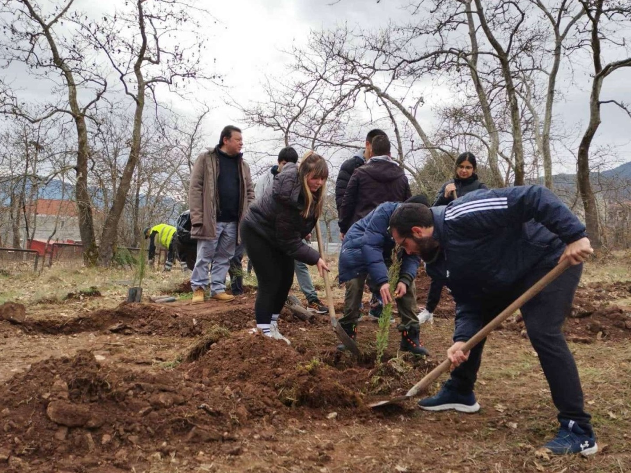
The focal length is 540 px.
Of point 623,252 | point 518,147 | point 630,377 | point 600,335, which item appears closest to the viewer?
point 630,377

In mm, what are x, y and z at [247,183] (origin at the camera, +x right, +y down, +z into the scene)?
(-772, -606, 6127)

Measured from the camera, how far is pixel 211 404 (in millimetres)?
2833

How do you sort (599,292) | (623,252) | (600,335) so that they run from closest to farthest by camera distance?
1. (600,335)
2. (599,292)
3. (623,252)

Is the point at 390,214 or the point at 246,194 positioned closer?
the point at 390,214

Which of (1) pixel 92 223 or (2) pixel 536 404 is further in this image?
(1) pixel 92 223

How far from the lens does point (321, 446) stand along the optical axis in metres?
2.66

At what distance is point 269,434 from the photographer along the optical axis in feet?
9.09

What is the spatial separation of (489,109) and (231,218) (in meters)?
10.4

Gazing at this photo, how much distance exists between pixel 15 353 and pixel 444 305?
499cm

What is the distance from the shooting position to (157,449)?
2.51 metres

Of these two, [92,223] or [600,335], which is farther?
[92,223]

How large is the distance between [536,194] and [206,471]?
1.94 meters

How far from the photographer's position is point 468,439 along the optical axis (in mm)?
2856

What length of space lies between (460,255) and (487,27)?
13.1 m

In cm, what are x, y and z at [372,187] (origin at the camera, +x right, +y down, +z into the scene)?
(52, -45, 490)

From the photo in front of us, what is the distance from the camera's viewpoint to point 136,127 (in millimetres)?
13804

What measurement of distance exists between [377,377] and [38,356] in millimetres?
2732

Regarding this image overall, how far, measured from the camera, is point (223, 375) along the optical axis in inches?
133

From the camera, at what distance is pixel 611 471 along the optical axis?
7.86ft

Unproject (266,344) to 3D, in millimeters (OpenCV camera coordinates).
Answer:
(-333, 742, 3680)

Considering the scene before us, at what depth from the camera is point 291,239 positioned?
4.01 meters

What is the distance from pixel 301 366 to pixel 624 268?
38.9ft
